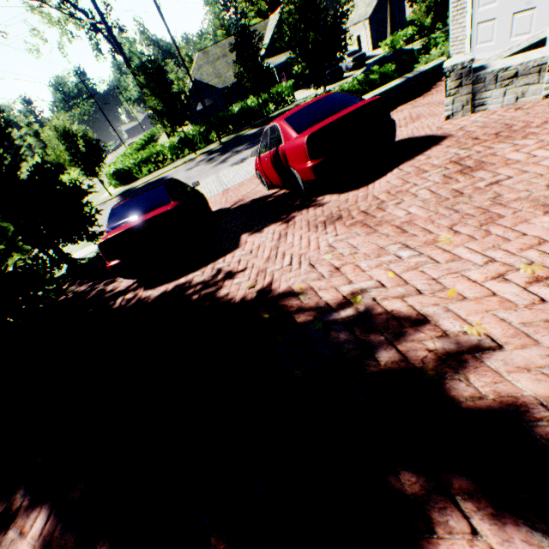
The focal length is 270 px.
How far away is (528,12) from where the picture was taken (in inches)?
292

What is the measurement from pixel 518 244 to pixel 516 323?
94 cm

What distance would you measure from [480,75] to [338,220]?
3703 millimetres

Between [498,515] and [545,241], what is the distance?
7.38 ft

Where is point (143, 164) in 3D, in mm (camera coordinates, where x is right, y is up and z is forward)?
(-11959, 10077, 25094)

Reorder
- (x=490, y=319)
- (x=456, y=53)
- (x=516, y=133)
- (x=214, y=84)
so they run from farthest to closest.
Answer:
(x=214, y=84) → (x=456, y=53) → (x=516, y=133) → (x=490, y=319)

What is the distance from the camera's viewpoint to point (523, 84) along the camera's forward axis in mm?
4504

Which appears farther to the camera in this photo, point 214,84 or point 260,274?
point 214,84

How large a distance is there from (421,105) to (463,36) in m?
3.53

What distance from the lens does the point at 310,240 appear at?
400 cm

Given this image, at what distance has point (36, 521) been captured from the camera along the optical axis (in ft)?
7.41

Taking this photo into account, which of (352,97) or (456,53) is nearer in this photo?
(352,97)

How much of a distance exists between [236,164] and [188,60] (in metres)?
67.4

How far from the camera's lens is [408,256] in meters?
2.94

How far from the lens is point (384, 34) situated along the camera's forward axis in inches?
1371

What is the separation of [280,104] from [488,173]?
26.9 meters

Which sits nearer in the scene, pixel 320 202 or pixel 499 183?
pixel 499 183

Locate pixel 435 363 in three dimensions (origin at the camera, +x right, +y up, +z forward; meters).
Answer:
(1.18, -0.65, 2.01)

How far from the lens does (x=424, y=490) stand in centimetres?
152

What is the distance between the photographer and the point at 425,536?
1.39 m

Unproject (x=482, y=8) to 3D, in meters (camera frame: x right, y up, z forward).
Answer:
(6.32, 8.10, 8.34)

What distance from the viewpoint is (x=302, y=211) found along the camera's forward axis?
202 inches

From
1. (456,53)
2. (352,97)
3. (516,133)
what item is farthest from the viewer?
(456,53)
